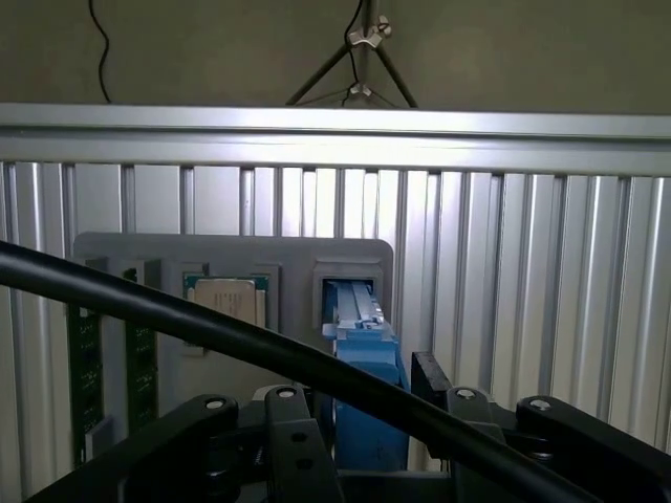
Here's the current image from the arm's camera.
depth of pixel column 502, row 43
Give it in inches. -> About 42.6 in
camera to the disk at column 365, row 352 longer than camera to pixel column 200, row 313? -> Yes
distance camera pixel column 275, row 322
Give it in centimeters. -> About 25.4 cm
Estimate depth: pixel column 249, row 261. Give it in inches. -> About 10.3 in
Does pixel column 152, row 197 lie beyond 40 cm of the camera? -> No
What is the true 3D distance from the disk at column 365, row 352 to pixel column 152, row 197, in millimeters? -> About 215 mm
